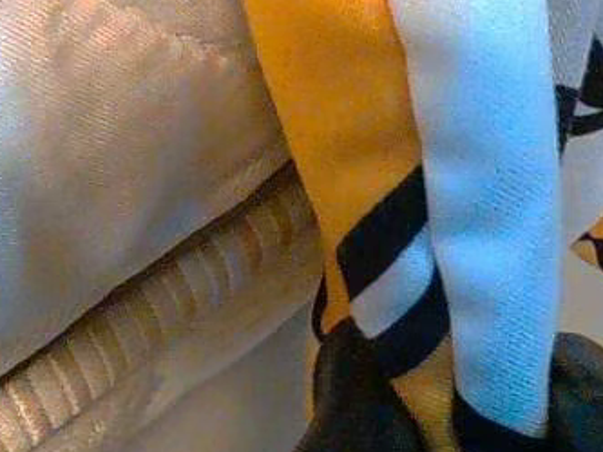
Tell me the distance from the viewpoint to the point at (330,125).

7.0 cm

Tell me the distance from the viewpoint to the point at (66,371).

11.8 cm

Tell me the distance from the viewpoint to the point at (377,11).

6.3 cm

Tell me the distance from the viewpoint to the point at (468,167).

6.3 cm

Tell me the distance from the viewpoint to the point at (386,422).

6.9 cm

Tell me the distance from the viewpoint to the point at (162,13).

7.5 cm

